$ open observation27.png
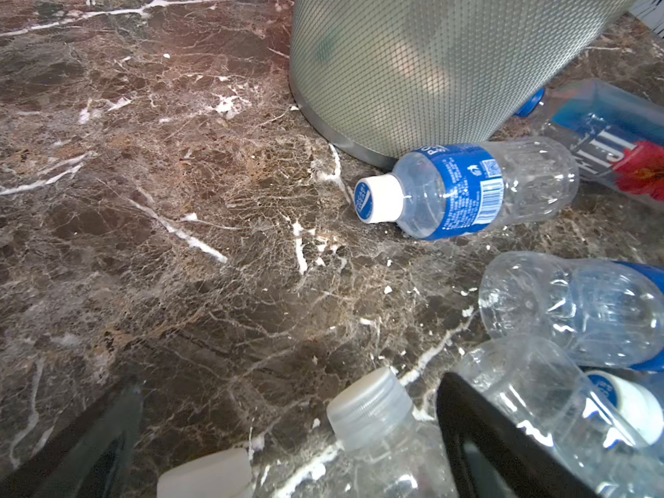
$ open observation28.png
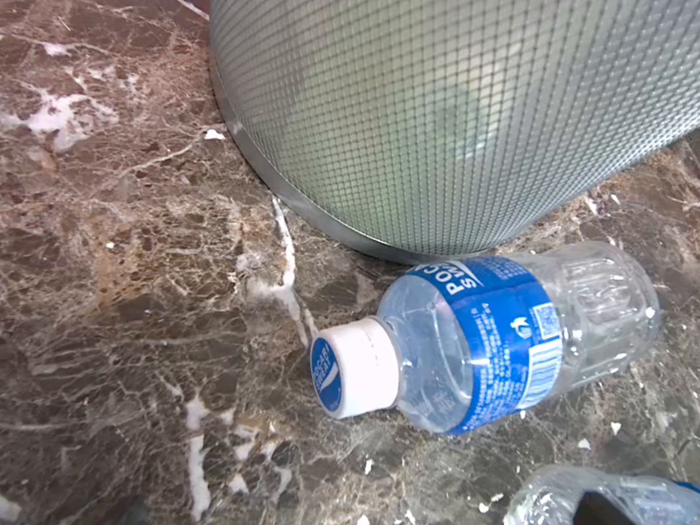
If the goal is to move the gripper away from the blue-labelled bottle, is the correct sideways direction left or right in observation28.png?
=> left
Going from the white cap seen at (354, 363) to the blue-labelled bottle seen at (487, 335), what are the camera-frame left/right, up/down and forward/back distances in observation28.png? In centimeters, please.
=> 4.6 centimetres to the right, 0.8 centimetres up, 0.6 centimetres forward
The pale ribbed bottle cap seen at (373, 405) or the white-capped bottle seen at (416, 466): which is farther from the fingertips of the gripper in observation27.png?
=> the white-capped bottle
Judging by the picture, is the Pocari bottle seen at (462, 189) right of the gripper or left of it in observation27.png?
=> right
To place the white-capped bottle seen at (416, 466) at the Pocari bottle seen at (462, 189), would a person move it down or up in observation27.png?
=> up
